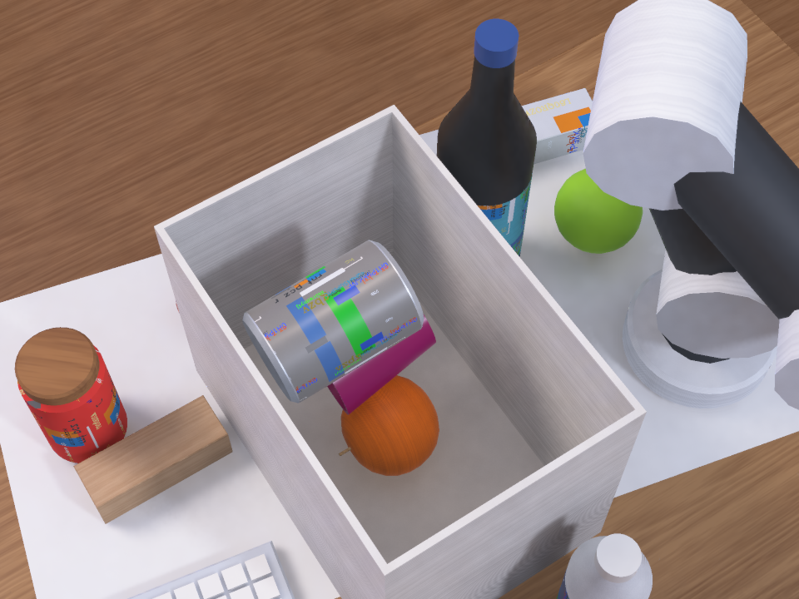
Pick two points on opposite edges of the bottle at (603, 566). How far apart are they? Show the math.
Physical size ≈ 5.6 cm
Endpoints: (568, 566), (649, 566)
Apparent size = 649 - 568 = 81 px
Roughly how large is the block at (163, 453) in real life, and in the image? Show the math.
Physical size ≈ 11.5 cm
Endpoints: (89, 495), (220, 422)
Apparent size = √((220 - 89)² + (495 - 422)²) = 150 px
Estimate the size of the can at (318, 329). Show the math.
Physical size ≈ 11.4 cm
Endpoints: (264, 362), (406, 277)
Apparent size = √((406 - 264)² + (362 - 277)²) = 165 px
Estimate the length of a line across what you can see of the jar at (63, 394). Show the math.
Physical size ≈ 6.3 cm
Endpoints: (32, 412), (107, 371)
Apparent size = √((107 - 32)² + (412 - 371)²) = 85 px
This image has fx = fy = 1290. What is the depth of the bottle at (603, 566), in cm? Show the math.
Distance from the camera = focal length · physical size / apparent size = 1290 · 5.6 / 81 = 89.2 cm
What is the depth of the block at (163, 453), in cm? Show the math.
Distance from the camera = focal length · physical size / apparent size = 1290 · 11.5 / 150 = 98.9 cm
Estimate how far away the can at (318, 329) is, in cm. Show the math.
Distance from the camera = focal length · physical size / apparent size = 1290 · 11.4 / 165 = 89.1 cm
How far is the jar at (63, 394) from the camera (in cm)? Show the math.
Distance from the camera = focal length · physical size / apparent size = 1290 · 6.3 / 85 = 95.6 cm
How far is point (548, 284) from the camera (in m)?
1.13
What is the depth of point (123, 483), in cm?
100.0
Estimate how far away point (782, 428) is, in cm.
106.3
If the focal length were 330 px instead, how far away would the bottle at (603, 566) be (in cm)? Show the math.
Distance from the camera = focal length · physical size / apparent size = 330 · 5.6 / 81 = 22.8 cm
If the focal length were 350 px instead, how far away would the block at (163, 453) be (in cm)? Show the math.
Distance from the camera = focal length · physical size / apparent size = 350 · 11.5 / 150 = 26.8 cm
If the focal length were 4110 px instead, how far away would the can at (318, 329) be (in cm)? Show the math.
Distance from the camera = focal length · physical size / apparent size = 4110 · 11.4 / 165 = 284.0 cm
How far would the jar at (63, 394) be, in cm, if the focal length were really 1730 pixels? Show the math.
Distance from the camera = focal length · physical size / apparent size = 1730 · 6.3 / 85 = 128.2 cm
